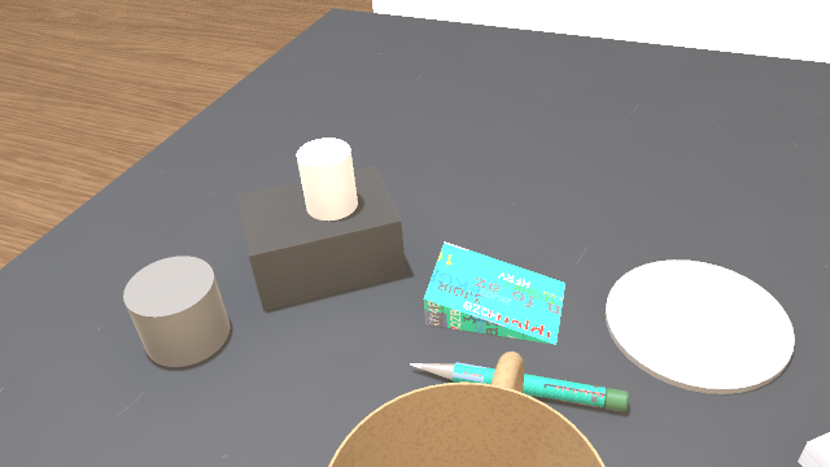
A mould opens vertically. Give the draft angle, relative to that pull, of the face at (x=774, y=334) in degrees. 90
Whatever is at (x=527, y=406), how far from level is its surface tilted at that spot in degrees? 89
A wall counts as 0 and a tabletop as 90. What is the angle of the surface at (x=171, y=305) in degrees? 90
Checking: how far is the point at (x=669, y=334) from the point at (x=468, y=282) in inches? 4.5
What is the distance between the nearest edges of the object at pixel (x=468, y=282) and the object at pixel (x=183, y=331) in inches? 4.5
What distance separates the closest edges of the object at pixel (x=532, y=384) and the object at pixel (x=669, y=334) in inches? 0.9
